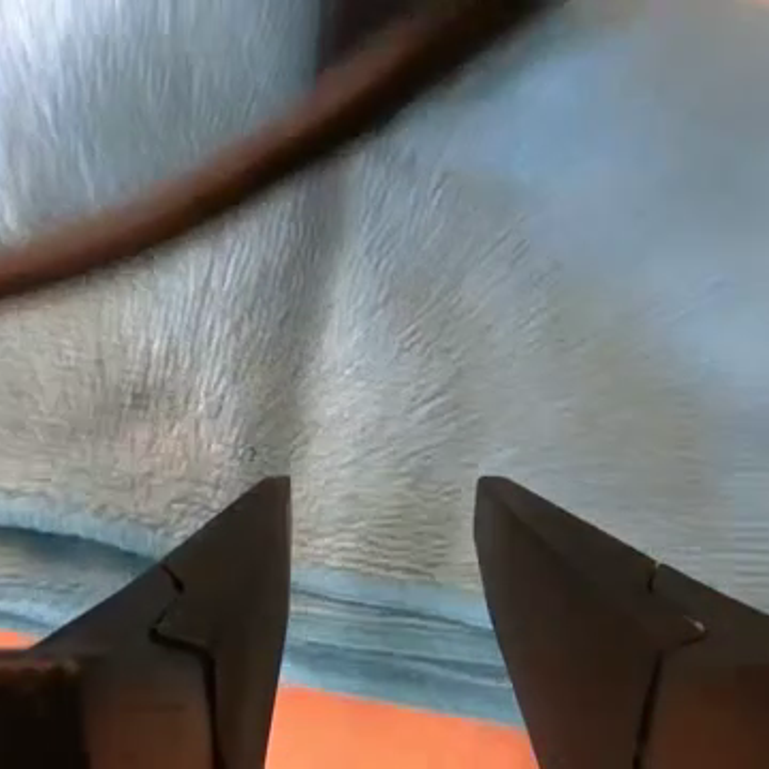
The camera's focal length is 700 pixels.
Along the approach axis only, how far from the fingertips to the blue towel @ (530, 300) (cm)? Number only.
Answer:
3.4
The blue towel @ (530, 300), left of the hand or right of it?
Answer:
right
